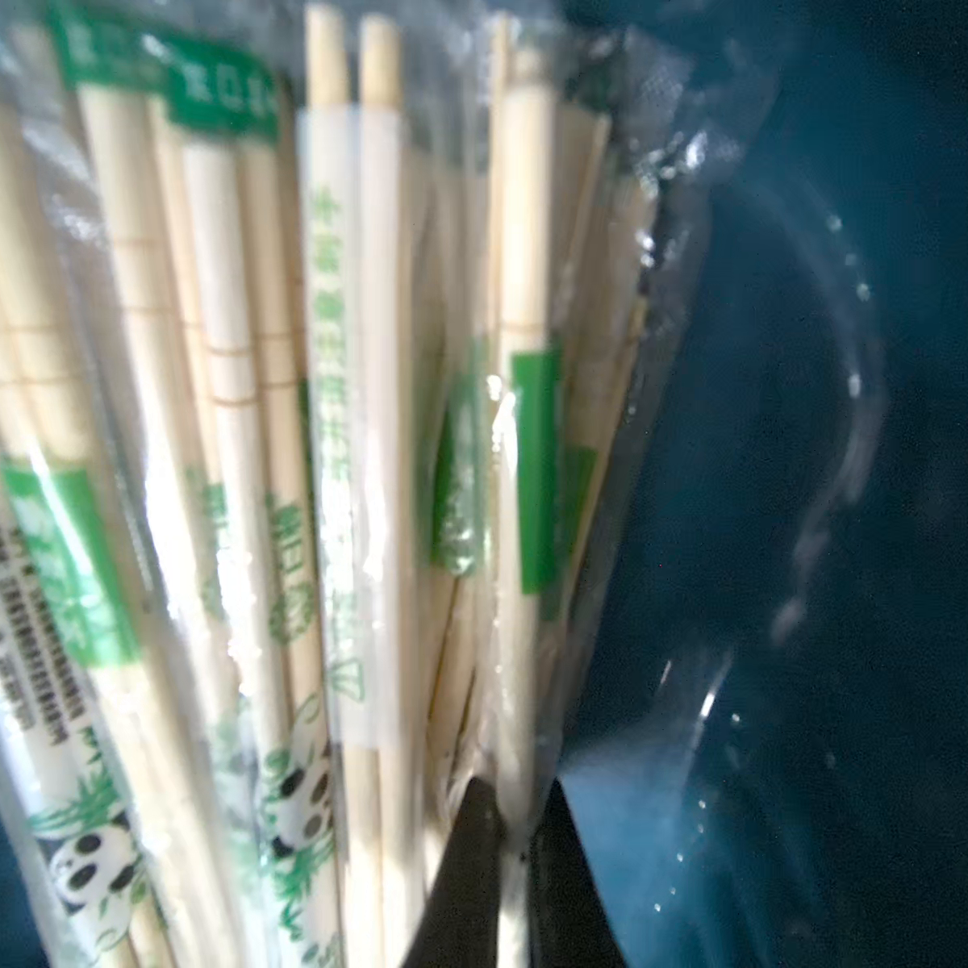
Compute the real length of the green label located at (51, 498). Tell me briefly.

Estimated 0.026 m.

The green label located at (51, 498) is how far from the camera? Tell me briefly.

0.064 m from the camera.

